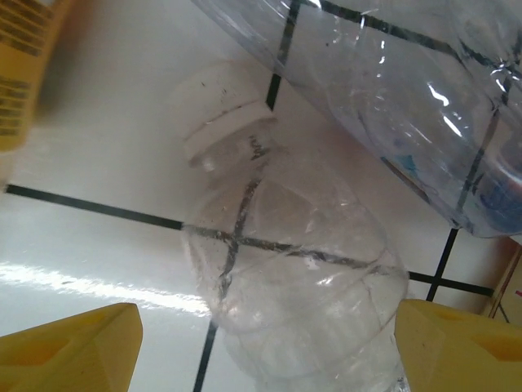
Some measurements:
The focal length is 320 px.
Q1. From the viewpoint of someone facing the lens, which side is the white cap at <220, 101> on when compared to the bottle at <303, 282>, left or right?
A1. Right

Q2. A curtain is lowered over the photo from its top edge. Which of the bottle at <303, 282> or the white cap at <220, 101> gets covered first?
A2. The white cap

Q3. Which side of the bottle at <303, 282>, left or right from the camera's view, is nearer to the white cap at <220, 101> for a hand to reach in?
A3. Left

